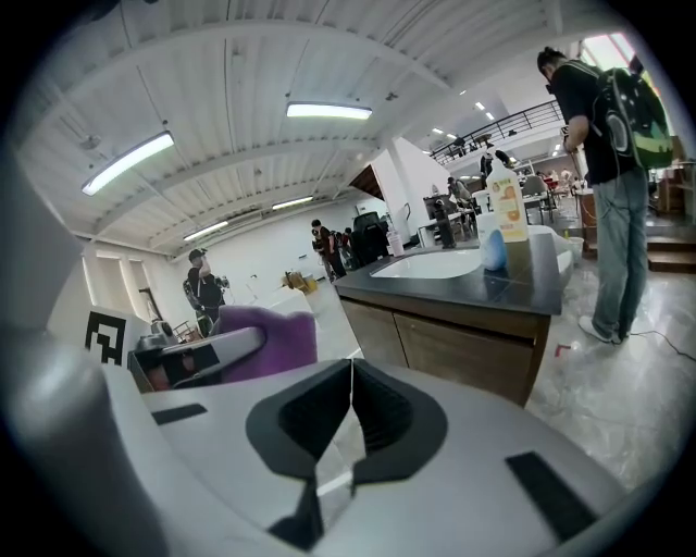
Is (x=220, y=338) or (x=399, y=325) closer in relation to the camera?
(x=220, y=338)

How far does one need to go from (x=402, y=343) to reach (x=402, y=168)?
136.09 inches

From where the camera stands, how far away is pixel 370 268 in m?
0.836

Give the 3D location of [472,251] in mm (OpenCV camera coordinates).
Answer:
(418, -95, 489)

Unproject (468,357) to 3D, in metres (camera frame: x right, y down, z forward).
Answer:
(0.263, 0.176, 0.304)

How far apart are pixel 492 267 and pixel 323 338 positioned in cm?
182.3

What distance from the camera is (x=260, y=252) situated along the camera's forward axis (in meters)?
4.394

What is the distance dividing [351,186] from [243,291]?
4.652 meters

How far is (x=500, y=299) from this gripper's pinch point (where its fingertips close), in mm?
265

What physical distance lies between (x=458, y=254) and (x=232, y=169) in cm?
355.2

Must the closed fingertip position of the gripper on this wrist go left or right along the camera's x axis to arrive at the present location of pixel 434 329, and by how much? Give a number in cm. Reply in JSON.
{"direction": "right", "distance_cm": 21.0}

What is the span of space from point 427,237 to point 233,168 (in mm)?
3835

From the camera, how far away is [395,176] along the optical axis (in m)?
3.498

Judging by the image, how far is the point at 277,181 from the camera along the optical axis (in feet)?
11.125

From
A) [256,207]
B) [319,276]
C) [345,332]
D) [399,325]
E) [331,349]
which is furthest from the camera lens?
[319,276]

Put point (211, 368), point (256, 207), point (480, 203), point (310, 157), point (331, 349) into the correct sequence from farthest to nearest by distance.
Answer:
point (256, 207) > point (310, 157) > point (331, 349) > point (480, 203) > point (211, 368)

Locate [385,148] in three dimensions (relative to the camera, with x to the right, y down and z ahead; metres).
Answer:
(0.731, -2.811, 2.947)

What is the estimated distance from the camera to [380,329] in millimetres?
613

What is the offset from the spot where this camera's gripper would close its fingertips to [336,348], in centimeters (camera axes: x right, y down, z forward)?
(-14.1, 63.6, 145.0)

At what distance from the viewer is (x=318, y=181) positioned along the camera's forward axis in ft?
12.987

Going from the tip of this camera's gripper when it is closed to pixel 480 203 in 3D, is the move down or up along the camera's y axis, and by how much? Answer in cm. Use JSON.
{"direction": "up", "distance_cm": 21.3}

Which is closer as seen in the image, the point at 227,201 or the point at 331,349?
the point at 331,349

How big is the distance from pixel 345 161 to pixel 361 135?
39.21 inches

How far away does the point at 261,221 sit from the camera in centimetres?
425.6

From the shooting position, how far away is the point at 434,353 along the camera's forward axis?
1.313 feet

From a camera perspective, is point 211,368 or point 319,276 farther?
point 319,276

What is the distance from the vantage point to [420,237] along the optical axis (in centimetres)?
304.1
